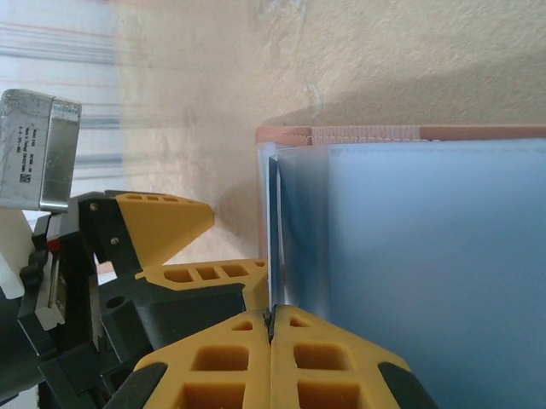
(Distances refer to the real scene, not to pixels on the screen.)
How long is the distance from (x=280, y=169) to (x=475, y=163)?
6.9cm

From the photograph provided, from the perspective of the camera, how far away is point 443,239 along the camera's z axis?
7.7 cm

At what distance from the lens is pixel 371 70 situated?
10.4 cm

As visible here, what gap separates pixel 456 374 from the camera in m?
0.079

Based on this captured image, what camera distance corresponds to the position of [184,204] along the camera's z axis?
0.748ft

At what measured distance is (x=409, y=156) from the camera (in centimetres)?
8.2

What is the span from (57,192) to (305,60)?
10.8cm

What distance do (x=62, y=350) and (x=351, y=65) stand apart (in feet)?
0.463

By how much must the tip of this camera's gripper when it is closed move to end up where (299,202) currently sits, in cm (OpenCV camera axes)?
(0.9, -3.4, 2.7)

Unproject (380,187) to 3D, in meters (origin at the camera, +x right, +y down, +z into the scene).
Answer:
(0.029, -0.004, 0.090)

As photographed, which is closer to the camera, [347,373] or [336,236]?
[347,373]

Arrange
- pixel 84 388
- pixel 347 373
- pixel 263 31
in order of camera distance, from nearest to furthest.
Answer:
pixel 347 373 → pixel 84 388 → pixel 263 31

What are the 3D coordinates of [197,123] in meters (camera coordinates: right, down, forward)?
(-0.054, -0.058, 0.246)

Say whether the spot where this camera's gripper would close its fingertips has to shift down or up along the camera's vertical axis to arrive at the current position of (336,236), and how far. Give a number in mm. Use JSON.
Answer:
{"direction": "up", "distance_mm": 23}

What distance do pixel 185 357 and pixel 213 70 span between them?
0.607 feet

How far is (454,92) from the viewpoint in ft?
0.273

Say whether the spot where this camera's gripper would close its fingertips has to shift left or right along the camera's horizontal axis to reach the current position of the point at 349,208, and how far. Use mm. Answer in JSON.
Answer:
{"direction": "right", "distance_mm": 23}

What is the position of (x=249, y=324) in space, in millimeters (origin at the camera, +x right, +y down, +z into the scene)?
(-5, 30, 81)

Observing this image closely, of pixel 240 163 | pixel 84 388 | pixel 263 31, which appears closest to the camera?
pixel 84 388

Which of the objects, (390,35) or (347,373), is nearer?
(347,373)

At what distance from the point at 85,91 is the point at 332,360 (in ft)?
2.242

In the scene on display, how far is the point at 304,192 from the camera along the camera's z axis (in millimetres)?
118

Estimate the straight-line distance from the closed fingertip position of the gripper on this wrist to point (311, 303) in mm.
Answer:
30

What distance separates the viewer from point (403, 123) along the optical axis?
9.7 centimetres

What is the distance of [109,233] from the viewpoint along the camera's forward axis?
210 millimetres

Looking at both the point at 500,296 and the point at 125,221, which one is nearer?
the point at 500,296
